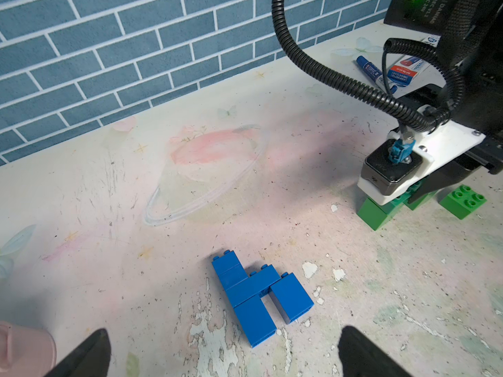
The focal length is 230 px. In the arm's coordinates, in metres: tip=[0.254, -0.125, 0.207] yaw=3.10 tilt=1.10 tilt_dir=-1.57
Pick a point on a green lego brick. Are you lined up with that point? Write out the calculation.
Green lego brick: at (461, 203)
Where the gripper would land if lowered vertically: (242, 361)
Offset right in the picture ≈ 0.296 m
Offset up in the picture ≈ 0.158 m
Picture right, in the arm's axes = (cos(yaw), sin(yaw)) = (cos(3.10), sin(3.10)) = (-0.999, 0.042)
Picture up, in the arm's axes = (-sin(yaw), cos(yaw)) = (-0.042, -0.999)
Move = offset right · picture right + offset up · picture up = 0.296 · (-0.999, 0.042) + 0.158 · (-0.042, -0.999) = (-0.302, -0.145) m
Target = tip + move = (0.254, -0.125) + (-0.302, -0.145) = (-0.048, -0.270) m
Distance to move = √((-0.302)² + (-0.145)²) = 0.335 m
Lined up (within 0.02 m)? 0.335 ≥ 0.02, so no
